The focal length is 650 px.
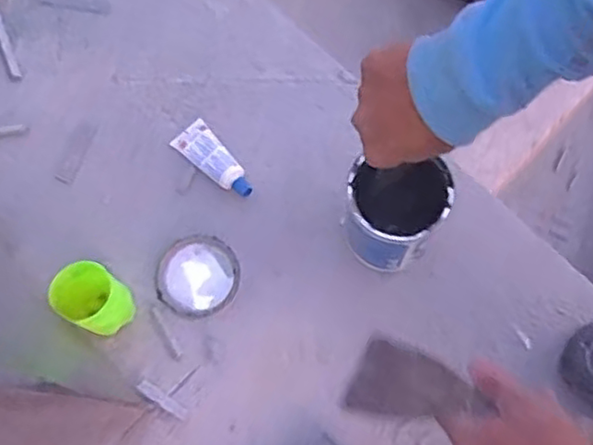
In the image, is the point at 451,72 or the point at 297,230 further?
the point at 297,230

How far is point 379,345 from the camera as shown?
1.775 feet

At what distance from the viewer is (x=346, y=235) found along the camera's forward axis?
710 millimetres

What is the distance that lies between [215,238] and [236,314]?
8.8cm

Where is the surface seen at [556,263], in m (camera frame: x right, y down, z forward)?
(0.289, 0.045, 0.699)

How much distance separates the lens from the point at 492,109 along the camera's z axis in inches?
15.52

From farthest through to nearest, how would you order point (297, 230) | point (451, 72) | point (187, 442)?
point (297, 230)
point (187, 442)
point (451, 72)

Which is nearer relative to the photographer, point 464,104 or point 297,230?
point 464,104

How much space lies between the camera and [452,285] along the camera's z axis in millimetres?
690

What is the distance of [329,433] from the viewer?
0.64 meters

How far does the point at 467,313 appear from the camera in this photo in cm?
68.1

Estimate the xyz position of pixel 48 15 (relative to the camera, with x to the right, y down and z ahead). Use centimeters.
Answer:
(-30.3, -25.4, 82.8)

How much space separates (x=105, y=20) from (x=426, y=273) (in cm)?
50.2

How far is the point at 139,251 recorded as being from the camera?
2.382 feet

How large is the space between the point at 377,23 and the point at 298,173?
112.5cm

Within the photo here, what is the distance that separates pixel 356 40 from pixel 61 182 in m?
1.14

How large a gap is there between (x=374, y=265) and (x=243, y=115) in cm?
24.0

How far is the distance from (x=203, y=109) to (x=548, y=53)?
1.620ft

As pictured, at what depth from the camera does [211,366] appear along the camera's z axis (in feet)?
2.23

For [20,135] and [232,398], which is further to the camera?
[20,135]

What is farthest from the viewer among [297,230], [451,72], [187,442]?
[297,230]

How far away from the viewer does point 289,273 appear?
70.7cm

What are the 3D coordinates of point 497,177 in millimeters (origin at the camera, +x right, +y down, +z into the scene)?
(426, -96, 1347)
